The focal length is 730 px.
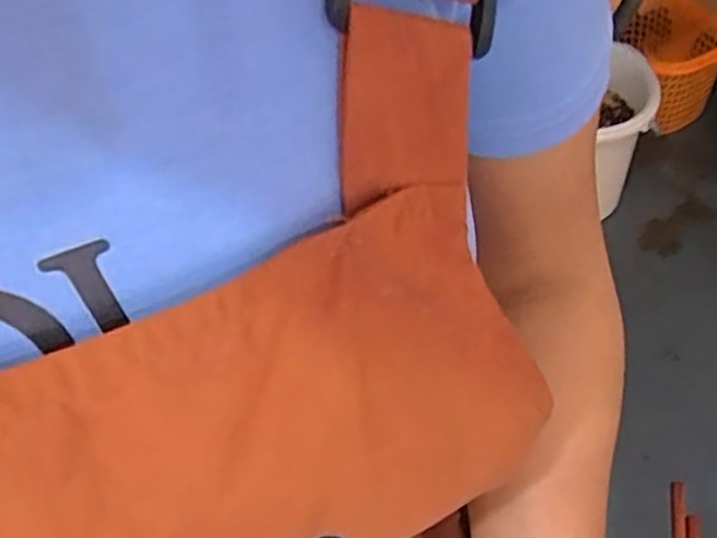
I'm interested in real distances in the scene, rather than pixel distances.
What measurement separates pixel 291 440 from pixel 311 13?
0.327ft

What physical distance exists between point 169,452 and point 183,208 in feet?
0.19

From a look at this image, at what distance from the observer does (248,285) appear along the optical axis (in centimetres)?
17.9

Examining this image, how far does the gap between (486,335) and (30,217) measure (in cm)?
11.5

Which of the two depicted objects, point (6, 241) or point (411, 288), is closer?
point (6, 241)

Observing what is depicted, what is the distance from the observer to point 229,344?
0.18 metres

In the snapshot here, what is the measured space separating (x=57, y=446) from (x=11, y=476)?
0.01 meters

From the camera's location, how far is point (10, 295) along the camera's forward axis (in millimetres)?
172

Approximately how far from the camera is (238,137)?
0.18 meters

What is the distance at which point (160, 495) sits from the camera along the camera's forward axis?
0.610 feet

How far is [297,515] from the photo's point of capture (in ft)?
0.66

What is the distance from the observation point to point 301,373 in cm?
18.9

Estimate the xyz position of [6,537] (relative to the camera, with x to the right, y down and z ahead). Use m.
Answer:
(-0.073, 0.059, 0.172)

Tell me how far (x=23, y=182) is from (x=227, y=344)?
0.05m

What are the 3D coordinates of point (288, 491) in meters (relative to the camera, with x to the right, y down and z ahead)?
(-0.018, 0.060, 0.196)

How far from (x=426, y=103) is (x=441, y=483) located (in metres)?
0.11

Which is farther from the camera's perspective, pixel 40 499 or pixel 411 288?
pixel 411 288

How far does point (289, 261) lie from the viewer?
0.18m

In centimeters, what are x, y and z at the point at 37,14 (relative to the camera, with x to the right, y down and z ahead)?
(-5.6, -4.5, 16.4)

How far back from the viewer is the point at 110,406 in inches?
6.92
